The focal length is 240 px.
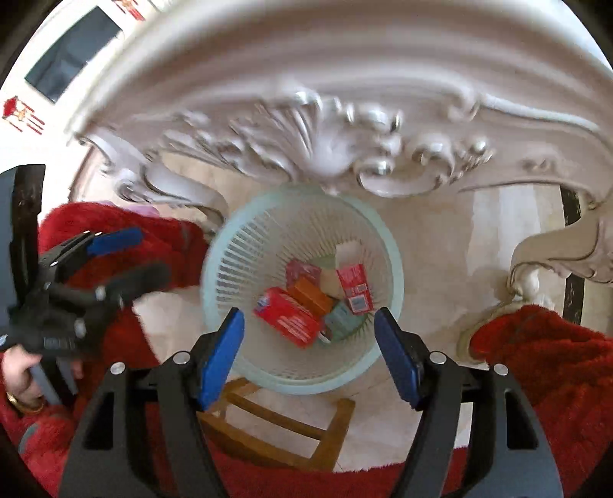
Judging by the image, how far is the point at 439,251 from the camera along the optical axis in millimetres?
435

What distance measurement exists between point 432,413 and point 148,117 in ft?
0.960

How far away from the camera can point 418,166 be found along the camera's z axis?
15.3 centimetres

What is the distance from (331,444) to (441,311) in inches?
12.49

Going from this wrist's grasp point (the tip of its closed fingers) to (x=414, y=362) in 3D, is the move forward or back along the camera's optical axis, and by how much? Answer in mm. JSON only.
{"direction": "back", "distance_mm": 58}

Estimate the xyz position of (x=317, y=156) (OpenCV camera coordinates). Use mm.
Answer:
(5, -70, 164)

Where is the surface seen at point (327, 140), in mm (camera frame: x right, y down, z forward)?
(12, -75, 148)

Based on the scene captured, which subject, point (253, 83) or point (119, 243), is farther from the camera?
point (119, 243)

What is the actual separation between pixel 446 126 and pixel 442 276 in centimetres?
38.2

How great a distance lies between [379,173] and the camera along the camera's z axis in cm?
17.0

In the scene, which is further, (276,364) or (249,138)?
(276,364)

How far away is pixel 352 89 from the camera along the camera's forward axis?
0.101m

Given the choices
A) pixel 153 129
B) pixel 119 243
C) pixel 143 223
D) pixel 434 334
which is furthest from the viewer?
pixel 434 334

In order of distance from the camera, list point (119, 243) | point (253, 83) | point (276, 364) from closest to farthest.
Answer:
point (253, 83) < point (119, 243) < point (276, 364)

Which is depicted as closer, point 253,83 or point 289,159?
point 253,83

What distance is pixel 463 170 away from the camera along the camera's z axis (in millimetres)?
139

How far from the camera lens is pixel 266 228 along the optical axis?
33.0 cm

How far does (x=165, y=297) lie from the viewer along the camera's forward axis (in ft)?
2.094

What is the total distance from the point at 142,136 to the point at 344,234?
308 mm

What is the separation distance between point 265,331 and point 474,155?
1.031ft

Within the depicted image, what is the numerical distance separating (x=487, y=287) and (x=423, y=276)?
151 mm

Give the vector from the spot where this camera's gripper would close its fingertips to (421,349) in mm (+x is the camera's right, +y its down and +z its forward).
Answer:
(42, 2, -51)

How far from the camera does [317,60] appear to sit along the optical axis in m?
0.086

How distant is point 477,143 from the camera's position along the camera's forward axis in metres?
0.112

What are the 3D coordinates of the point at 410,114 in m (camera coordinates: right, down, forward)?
(0.059, -0.080, 0.112)

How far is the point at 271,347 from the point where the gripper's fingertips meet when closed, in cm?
20.4

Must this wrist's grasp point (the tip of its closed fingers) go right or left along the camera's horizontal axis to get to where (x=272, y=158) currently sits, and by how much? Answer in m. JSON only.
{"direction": "left", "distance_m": 0.033}
